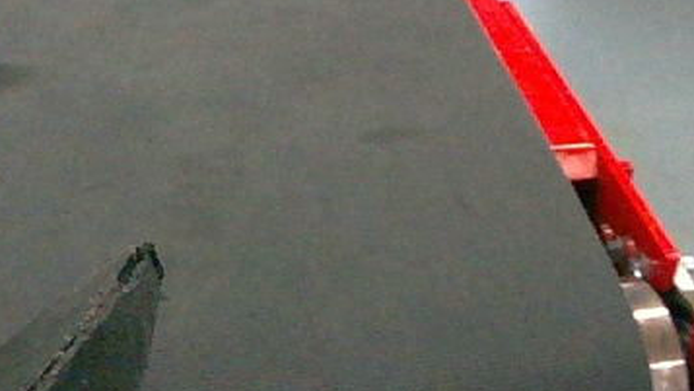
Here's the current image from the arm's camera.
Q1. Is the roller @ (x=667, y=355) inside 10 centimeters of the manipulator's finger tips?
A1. no

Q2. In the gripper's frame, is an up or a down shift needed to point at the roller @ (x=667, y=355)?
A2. down

